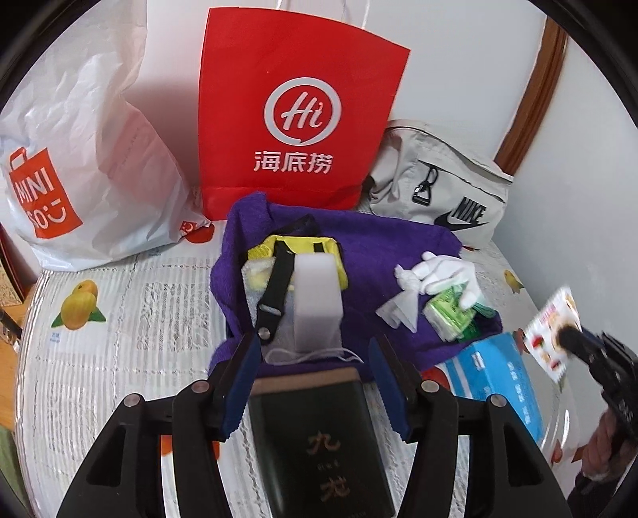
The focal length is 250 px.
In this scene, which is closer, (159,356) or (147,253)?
(159,356)

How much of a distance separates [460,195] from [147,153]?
43.4 cm

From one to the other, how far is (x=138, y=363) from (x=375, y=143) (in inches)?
14.40

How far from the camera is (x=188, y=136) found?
28.6cm

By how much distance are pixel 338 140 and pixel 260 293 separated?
20.0 cm

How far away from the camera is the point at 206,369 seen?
191mm

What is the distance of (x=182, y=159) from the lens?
1.009 ft

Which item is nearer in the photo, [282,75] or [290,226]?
[282,75]

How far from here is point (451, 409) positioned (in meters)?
0.061

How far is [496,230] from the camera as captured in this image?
584 millimetres

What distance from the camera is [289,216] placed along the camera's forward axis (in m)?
0.300

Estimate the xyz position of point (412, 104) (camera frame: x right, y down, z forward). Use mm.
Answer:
(184, -324, 350)

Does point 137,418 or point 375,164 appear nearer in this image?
point 137,418

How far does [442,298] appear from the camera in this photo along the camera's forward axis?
0.889 feet

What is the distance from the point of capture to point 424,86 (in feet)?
1.048

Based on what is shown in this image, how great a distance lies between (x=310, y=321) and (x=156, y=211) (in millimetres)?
203

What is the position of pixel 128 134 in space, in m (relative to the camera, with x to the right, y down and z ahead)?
(-0.164, -0.125, 0.140)

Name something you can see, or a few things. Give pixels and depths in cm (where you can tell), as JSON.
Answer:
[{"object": "white sponge block", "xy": [317, 303], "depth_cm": 15.5}, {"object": "black strap", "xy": [280, 282], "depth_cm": 23.2}, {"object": "fruit-print tablecloth", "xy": [120, 319], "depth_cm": 19.1}, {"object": "green tissue pack", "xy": [451, 317], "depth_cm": 25.2}, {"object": "dark green box", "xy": [319, 438], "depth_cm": 12.5}, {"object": "white Miniso plastic bag", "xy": [80, 159]}]
